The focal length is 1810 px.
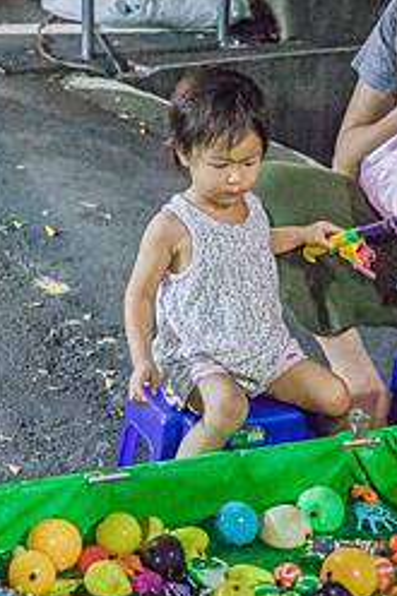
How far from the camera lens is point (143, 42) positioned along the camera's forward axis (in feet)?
25.6

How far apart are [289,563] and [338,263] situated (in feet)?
3.20

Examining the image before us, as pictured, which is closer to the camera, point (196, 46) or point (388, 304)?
point (388, 304)

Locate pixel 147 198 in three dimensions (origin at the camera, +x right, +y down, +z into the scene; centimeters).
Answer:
(-17, -35, 626)

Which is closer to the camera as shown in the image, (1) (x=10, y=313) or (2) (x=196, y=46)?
(1) (x=10, y=313)

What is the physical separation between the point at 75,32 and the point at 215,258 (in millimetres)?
3909

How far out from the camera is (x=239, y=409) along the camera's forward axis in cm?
407

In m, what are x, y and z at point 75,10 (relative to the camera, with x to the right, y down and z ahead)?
(-0.54, -1.28, 8.03)

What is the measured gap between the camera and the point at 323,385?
4.27m

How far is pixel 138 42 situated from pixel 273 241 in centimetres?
353

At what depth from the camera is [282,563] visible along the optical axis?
3.82 meters

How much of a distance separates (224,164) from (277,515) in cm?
80

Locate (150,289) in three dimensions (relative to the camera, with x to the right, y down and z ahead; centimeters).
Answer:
(-11, -2, 418)

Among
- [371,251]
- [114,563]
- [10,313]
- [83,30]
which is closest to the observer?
[114,563]

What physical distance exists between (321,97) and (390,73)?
3379mm

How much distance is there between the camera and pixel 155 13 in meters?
7.93

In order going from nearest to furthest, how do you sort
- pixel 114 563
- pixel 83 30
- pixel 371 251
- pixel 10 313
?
pixel 114 563 → pixel 371 251 → pixel 10 313 → pixel 83 30

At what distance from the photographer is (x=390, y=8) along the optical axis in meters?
4.64

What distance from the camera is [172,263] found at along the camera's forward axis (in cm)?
424

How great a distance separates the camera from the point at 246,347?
417 cm

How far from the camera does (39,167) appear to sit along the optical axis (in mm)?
6488

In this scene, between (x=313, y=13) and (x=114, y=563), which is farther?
(x=313, y=13)

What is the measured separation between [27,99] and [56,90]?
172 millimetres
